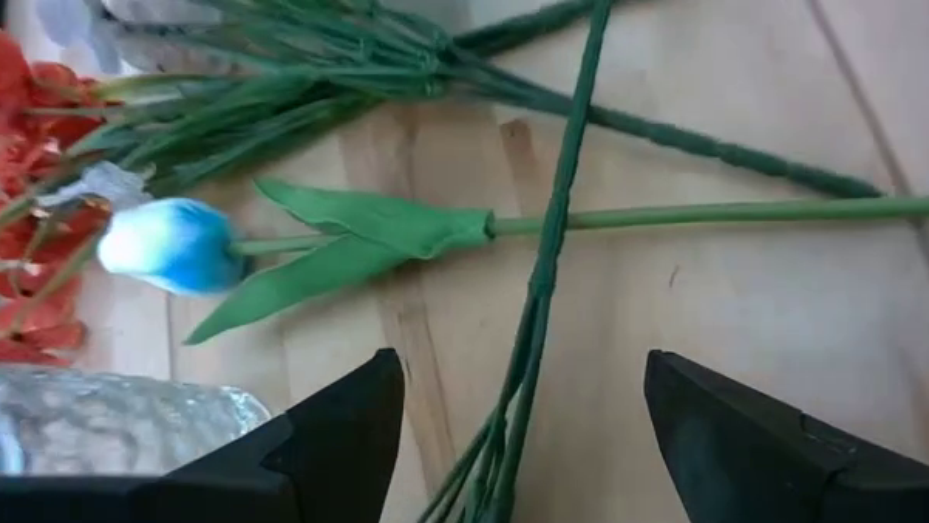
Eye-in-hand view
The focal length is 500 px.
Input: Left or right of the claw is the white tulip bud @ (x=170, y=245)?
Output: Left.
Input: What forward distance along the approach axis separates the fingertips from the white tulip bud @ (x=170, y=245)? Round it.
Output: 2 in.
